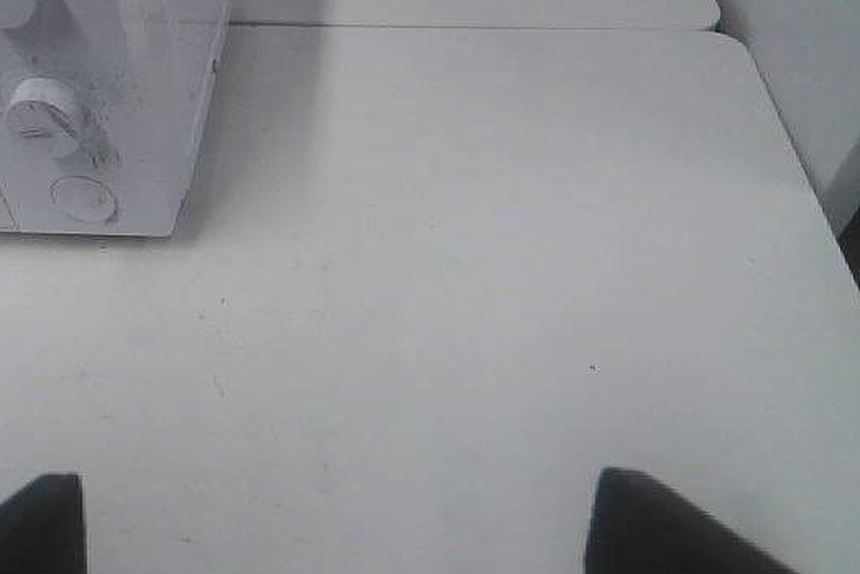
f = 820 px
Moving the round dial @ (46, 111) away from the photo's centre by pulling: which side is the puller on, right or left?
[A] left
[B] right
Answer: A
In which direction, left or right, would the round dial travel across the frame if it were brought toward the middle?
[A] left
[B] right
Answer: B
